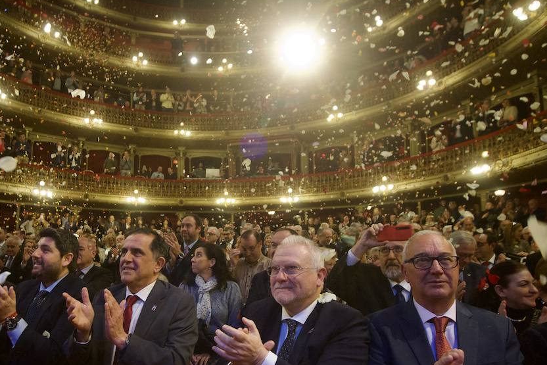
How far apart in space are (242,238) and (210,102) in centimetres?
1768

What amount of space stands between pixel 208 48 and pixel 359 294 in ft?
66.1

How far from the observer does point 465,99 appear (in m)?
16.2

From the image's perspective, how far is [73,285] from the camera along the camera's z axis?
8.34 ft

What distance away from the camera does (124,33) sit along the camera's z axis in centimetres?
2050

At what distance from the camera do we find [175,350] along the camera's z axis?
202cm

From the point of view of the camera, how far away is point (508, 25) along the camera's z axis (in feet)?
42.4

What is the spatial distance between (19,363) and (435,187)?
14732mm

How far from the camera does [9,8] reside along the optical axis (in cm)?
1585

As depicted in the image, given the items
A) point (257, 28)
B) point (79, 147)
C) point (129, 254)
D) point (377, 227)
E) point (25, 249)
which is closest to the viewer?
point (129, 254)

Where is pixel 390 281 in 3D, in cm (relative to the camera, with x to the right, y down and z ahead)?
(114, 99, 413)

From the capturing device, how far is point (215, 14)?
869 inches

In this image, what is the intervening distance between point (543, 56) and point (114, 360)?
1422 centimetres

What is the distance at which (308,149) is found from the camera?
69.0 ft

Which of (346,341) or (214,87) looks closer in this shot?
(346,341)

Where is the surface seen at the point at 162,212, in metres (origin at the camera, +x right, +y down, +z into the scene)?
(-5.39, 1.45, 19.12)

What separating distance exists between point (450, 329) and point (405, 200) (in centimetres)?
1574

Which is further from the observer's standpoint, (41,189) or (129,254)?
(41,189)

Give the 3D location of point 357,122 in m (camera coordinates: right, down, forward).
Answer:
(3.50, -2.50, 18.54)

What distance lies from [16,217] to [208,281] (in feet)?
48.9

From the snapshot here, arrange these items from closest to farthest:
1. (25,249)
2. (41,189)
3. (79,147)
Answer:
1. (25,249)
2. (41,189)
3. (79,147)

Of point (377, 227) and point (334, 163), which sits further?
point (334, 163)

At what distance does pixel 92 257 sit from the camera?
4.33 m
